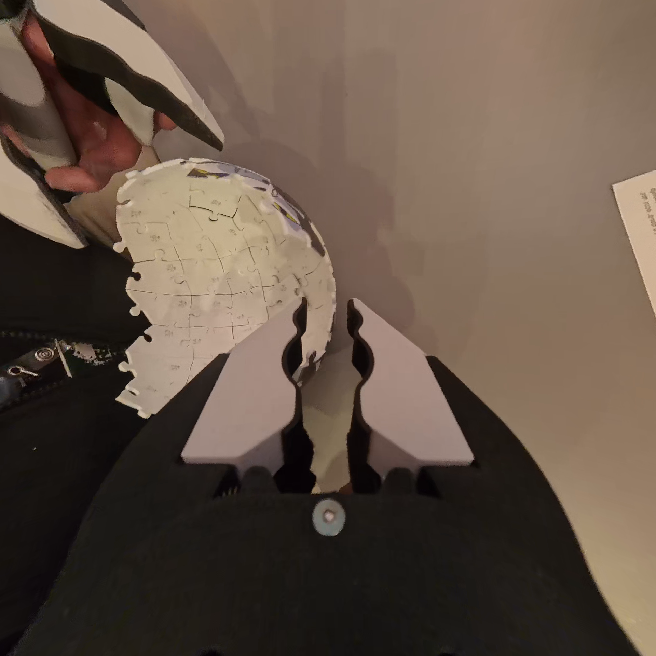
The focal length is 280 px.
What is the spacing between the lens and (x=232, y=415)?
0.072 metres

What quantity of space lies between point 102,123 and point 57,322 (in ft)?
0.463

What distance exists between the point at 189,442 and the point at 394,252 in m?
0.153

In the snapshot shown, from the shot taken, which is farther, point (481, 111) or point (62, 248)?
point (62, 248)

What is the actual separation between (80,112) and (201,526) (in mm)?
238

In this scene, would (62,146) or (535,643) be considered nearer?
(535,643)

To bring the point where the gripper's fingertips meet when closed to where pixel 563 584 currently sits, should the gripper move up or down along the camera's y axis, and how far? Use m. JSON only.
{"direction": "down", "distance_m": 0.057}

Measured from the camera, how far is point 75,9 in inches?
4.78

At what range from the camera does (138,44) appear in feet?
0.424

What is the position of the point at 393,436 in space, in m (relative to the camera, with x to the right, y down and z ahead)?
(0.016, 0.027, 0.068)

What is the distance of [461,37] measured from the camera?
0.507 ft

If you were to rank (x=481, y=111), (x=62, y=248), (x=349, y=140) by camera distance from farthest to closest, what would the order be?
(x=62, y=248) → (x=349, y=140) → (x=481, y=111)

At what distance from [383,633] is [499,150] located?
0.198m

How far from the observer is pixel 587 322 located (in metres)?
0.138

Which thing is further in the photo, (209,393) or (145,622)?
(209,393)

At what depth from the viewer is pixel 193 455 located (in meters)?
0.064

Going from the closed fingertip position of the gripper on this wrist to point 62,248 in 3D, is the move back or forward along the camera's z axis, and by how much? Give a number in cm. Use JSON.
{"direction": "forward", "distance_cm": 7.9}

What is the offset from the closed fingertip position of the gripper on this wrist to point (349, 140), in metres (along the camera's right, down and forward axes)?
(0.014, -0.110, 0.032)

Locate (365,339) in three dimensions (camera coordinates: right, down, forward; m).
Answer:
(0.014, 0.004, 0.103)

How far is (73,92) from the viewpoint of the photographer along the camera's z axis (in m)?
0.157

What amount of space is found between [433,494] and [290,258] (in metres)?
0.123

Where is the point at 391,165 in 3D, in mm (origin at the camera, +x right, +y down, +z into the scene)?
(40, -103, 174)

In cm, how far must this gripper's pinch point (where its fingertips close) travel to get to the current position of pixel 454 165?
10.8

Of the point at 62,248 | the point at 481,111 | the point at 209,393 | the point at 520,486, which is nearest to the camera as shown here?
the point at 520,486

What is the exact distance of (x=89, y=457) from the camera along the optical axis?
206 millimetres

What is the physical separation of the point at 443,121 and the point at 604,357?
0.505ft

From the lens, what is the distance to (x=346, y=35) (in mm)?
182
